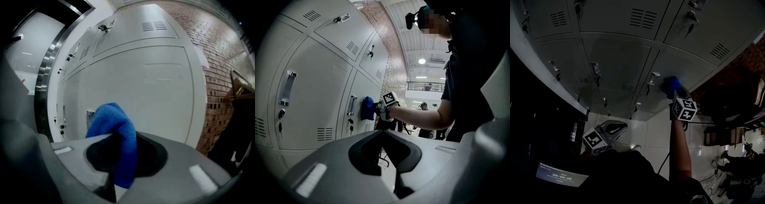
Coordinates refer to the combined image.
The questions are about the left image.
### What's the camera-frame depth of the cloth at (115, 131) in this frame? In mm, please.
I'd say 83 millimeters.

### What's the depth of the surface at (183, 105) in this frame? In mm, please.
I'd say 77 millimeters.

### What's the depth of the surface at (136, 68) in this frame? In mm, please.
I'd say 108 millimeters.

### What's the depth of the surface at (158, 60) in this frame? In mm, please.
I'd say 92 millimeters.

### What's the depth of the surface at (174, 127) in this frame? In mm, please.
I'd say 82 millimeters.

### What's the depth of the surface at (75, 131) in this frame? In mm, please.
I'd say 198 millimeters.

